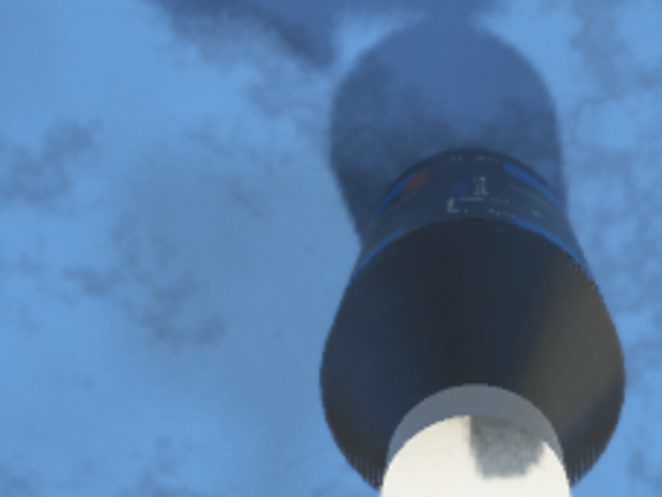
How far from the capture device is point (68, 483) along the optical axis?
14.16 inches

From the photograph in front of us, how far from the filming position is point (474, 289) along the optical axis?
0.636 feet

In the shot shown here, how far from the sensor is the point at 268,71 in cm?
31.9

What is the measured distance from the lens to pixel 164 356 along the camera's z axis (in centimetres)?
34.5

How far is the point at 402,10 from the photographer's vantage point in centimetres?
31.0

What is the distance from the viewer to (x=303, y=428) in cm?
34.5

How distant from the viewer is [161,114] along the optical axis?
0.33m

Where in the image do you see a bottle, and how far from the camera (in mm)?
(468, 347), 183 mm

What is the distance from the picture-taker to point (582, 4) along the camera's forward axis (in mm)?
303
